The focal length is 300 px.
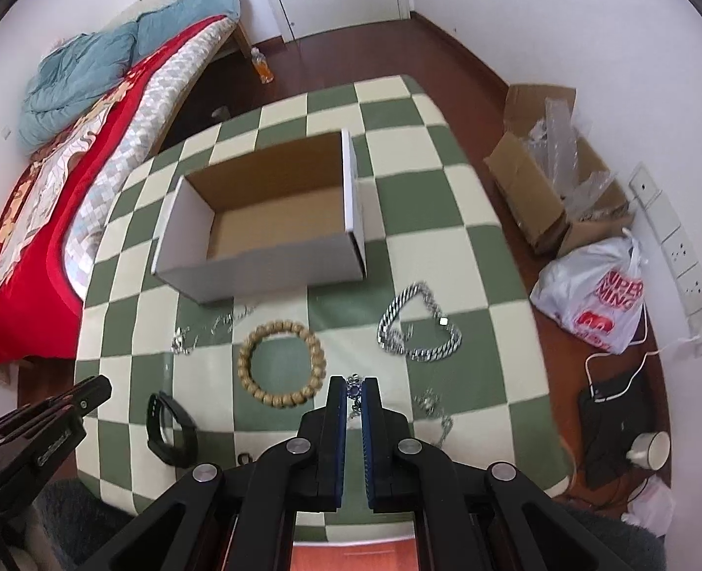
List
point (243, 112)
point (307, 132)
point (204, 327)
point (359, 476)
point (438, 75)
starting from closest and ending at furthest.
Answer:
point (359, 476)
point (204, 327)
point (307, 132)
point (438, 75)
point (243, 112)

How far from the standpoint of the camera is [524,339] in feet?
0.704

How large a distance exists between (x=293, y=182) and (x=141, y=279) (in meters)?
0.231

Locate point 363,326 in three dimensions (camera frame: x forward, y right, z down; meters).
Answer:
(0.245, 0.010, 0.033)

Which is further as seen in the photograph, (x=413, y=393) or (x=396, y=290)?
(x=396, y=290)

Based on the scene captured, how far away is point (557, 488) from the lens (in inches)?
6.33

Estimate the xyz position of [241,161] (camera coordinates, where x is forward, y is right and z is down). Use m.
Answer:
(0.271, -0.108, -0.125)

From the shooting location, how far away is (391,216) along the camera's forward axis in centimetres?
28.4

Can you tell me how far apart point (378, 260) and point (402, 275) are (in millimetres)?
26

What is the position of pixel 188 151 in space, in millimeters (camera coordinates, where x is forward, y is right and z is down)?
(421, -271, -230)

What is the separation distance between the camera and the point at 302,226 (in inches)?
11.72

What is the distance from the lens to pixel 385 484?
0.191 ft

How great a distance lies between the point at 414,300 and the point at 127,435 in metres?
0.341

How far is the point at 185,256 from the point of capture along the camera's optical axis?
27.0 centimetres

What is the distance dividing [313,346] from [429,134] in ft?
0.910

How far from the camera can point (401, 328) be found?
23.8 cm

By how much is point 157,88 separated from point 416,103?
0.853 metres

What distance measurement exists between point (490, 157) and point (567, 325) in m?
0.483

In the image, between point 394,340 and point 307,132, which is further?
point 307,132

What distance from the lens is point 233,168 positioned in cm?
27.7

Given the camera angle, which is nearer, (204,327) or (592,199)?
(204,327)

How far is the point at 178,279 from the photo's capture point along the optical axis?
0.783 feet

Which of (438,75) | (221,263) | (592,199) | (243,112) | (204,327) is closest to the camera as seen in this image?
(221,263)
